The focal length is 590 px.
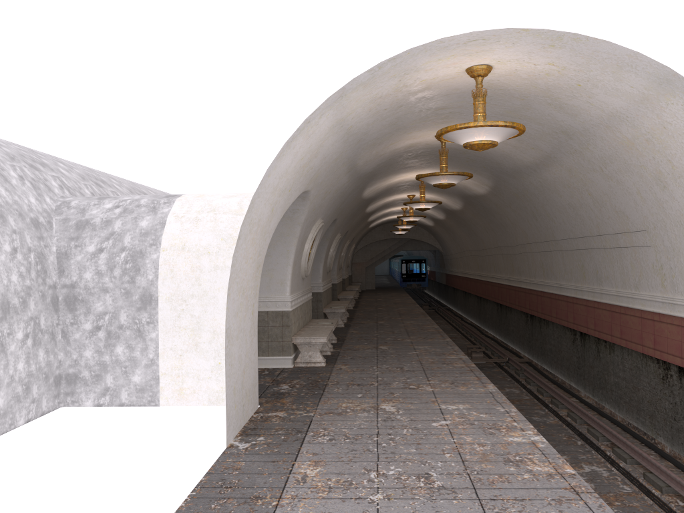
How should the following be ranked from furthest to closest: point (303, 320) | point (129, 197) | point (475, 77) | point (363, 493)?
point (303, 320) > point (129, 197) > point (475, 77) > point (363, 493)

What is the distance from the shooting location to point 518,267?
55.9ft

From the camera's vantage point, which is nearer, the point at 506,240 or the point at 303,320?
the point at 303,320

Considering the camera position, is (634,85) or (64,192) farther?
(64,192)

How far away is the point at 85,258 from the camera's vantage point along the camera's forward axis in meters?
7.67

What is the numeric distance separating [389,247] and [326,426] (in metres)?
30.0

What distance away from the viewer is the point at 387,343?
12.9 m

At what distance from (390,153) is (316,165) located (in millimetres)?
3712

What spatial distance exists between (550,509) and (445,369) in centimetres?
551

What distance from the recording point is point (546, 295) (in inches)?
564

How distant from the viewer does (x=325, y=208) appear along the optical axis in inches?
455

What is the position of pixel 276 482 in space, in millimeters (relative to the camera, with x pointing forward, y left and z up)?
(4861, 534, -1855)

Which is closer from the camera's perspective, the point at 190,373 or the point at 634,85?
the point at 634,85

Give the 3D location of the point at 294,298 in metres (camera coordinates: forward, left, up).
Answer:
(10.59, 0.84, -0.75)

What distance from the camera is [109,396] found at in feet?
24.8

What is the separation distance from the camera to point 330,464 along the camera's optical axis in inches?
207

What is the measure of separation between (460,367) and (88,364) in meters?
5.74

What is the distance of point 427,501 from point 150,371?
4.39m

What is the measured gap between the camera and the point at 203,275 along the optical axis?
7.54m

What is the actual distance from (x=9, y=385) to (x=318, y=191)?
5.04 metres

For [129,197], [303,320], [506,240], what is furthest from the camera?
[506,240]

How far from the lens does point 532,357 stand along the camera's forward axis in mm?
16197

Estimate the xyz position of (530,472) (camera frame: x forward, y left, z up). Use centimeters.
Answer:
(498, -158, -182)
